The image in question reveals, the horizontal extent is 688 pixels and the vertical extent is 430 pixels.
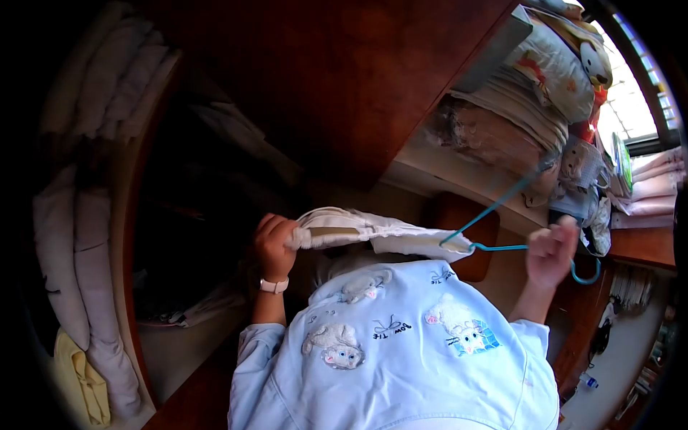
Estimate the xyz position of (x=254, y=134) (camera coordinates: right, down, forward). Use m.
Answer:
(-0.263, -0.240, 0.581)

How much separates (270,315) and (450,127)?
0.660 metres

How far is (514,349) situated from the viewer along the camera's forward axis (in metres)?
0.161

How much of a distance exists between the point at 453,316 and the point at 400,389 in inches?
4.33

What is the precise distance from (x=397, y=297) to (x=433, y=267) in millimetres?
110

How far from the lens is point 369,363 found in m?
0.192

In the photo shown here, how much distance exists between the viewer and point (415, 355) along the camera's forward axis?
189 mm

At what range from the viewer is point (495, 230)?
1.006 m

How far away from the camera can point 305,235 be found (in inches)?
12.40

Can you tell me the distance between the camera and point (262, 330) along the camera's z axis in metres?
0.296

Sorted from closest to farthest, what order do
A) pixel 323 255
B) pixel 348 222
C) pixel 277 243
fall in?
pixel 277 243, pixel 348 222, pixel 323 255

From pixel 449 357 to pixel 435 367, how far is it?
1.9cm

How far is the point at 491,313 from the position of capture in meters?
0.223

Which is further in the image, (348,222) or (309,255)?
(309,255)

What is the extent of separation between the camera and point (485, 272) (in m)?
1.009

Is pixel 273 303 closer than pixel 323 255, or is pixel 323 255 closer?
pixel 273 303

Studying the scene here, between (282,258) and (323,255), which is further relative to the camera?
(323,255)

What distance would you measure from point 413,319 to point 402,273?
11.2 centimetres

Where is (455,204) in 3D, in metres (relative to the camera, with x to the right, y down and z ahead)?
(0.585, -0.064, 1.064)

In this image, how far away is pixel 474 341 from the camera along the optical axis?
7.27 inches

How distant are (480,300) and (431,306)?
84 mm

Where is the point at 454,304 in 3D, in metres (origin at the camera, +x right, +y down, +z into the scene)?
(0.141, 0.113, 0.241)

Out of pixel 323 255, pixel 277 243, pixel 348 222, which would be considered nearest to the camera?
pixel 277 243
